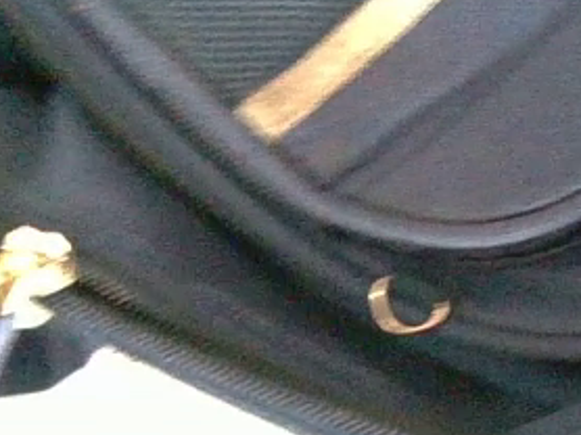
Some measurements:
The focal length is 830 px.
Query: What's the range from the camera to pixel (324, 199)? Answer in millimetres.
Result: 153 mm
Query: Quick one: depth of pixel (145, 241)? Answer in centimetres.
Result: 15.8 cm
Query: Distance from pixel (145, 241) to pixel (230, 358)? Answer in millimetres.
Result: 30 mm
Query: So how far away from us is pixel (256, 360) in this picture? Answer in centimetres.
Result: 14.5 cm
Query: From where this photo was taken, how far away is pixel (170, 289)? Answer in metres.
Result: 0.152 m
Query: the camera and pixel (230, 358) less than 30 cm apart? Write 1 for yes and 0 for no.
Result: 1
